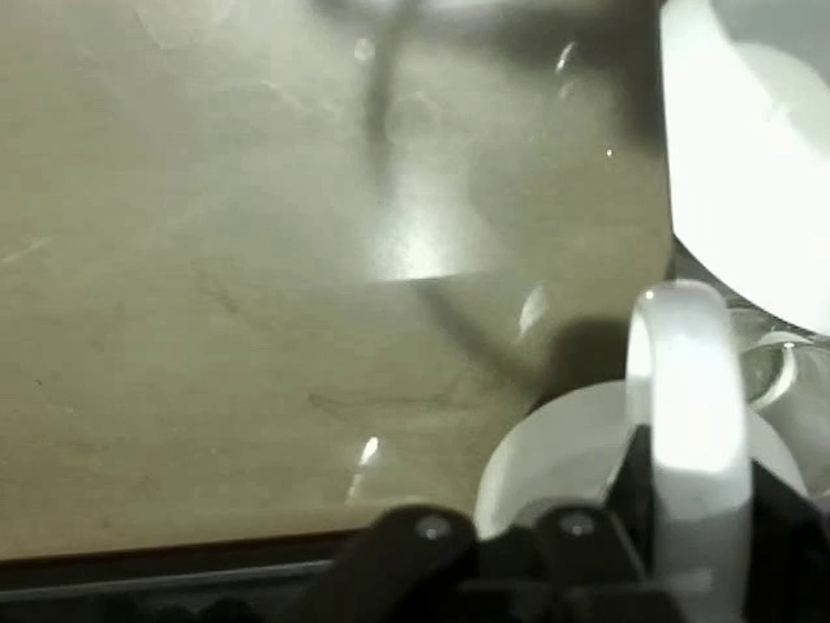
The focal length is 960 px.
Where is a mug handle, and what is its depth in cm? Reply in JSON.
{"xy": [683, 349], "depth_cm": 15.4}
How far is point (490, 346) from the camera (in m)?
0.25
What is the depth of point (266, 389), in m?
0.26
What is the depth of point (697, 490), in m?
0.14
